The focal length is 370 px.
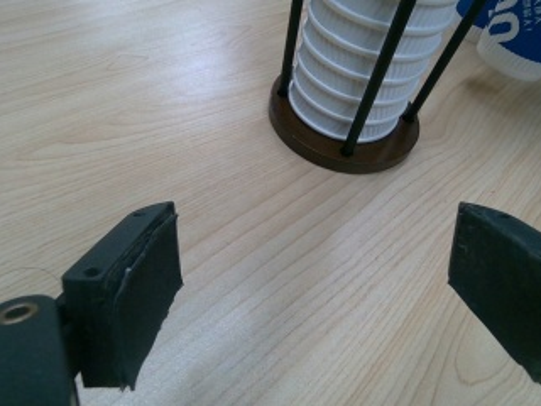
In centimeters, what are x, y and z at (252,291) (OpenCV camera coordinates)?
(-0.9, 4.3, 17.9)

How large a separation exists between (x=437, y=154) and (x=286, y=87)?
0.385 feet

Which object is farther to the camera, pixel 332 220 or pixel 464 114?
pixel 464 114

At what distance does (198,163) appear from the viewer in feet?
0.728

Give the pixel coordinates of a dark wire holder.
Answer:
[344, 144]

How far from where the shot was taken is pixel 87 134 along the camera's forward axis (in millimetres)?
222

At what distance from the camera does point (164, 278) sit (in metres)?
0.090

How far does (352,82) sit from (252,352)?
0.489ft

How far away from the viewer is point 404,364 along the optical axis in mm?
169

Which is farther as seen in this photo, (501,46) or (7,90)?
(501,46)

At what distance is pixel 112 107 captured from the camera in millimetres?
238

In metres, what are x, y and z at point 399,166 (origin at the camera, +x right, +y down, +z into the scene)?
(0.088, -0.025, 0.247)

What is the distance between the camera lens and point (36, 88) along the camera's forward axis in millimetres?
238

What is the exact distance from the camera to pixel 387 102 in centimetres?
21.3

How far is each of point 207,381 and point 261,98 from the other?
0.189m

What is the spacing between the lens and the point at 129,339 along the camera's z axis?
0.071 metres

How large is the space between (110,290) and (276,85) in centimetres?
21.8

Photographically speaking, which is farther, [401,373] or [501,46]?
[501,46]
